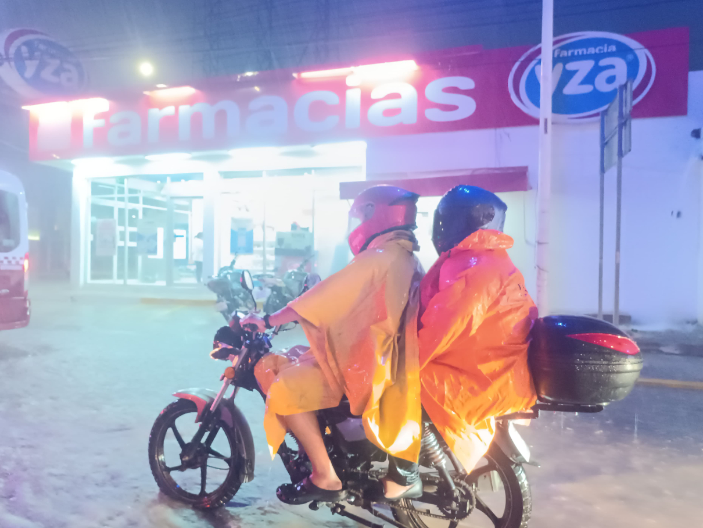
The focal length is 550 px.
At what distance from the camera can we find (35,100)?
51.3ft

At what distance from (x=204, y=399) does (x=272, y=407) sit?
2.88 ft

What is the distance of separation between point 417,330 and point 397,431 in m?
0.49

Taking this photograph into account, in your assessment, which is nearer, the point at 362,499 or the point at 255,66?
the point at 362,499

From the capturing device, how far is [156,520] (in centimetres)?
328

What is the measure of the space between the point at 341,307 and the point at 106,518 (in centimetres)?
207

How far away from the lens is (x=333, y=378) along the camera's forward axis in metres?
2.71

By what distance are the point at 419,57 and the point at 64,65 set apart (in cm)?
1041

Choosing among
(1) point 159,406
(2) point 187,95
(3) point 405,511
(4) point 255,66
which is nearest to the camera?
(3) point 405,511

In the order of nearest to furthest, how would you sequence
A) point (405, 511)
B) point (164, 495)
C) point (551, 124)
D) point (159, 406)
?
point (405, 511)
point (164, 495)
point (159, 406)
point (551, 124)

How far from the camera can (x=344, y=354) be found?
2664 millimetres

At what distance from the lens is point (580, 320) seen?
259 centimetres

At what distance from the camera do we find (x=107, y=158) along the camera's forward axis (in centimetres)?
1585

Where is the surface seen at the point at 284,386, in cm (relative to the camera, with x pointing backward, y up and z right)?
(-272, -61, -33)

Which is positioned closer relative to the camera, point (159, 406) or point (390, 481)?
point (390, 481)

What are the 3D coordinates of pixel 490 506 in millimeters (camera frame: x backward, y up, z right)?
(-3046, -1352, 774)

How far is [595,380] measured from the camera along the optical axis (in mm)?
2438

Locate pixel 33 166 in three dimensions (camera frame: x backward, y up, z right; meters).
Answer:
(-30.40, 5.48, -17.83)

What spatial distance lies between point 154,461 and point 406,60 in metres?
10.5

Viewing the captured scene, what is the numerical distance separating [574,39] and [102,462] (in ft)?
36.9

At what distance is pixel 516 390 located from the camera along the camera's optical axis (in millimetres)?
2539

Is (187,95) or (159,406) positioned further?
(187,95)

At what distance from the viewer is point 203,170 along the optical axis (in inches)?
607
